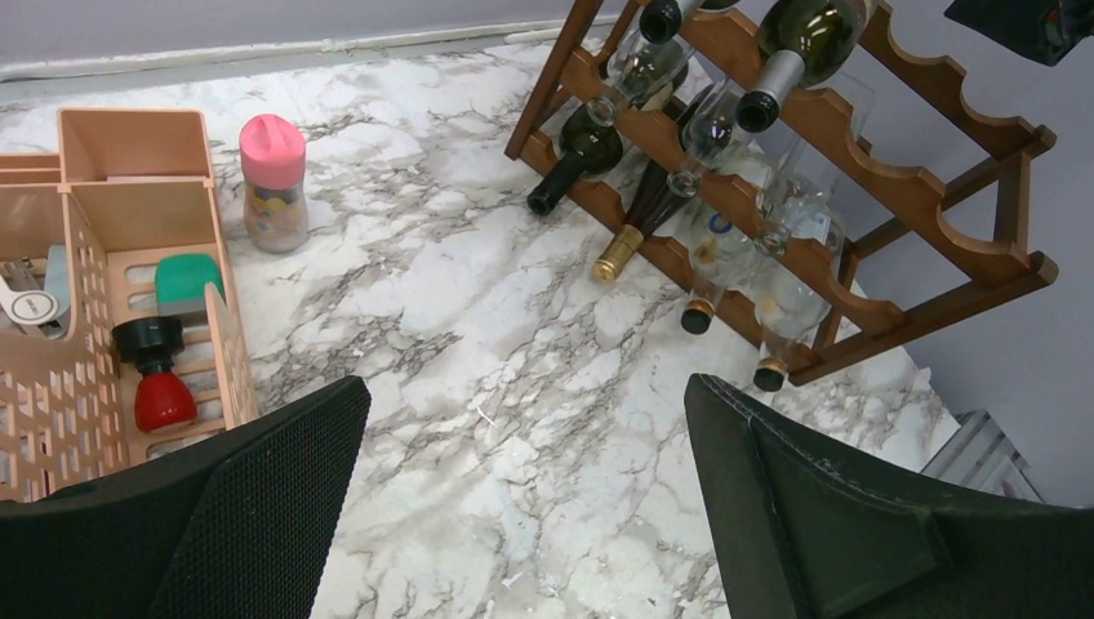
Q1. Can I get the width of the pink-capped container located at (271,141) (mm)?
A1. 39 mm

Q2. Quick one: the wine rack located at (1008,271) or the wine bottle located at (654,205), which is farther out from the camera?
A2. the wine bottle

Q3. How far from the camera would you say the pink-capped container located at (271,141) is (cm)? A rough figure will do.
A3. 38 cm

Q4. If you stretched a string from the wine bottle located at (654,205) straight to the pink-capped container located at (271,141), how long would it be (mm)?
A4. 374 mm

